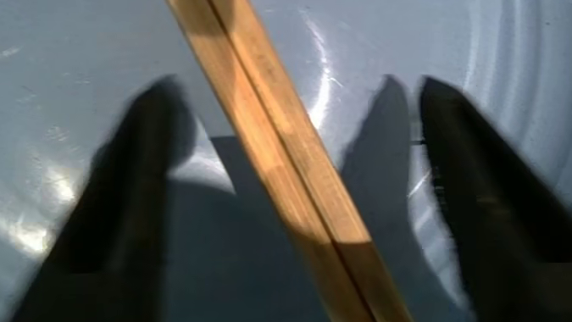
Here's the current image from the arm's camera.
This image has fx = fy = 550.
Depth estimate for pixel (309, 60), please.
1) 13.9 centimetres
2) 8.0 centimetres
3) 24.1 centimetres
1) 13.9 centimetres

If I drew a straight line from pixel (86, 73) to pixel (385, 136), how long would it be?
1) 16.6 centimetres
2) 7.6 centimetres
2) 7.6 centimetres

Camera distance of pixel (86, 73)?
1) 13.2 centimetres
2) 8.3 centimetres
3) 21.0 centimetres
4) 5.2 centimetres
1) 13.2 centimetres

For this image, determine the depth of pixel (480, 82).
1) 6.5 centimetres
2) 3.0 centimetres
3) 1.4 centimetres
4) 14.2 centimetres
4) 14.2 centimetres

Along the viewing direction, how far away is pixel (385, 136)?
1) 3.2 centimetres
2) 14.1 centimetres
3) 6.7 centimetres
2) 14.1 centimetres

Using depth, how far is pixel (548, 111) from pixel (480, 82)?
1.7 centimetres.

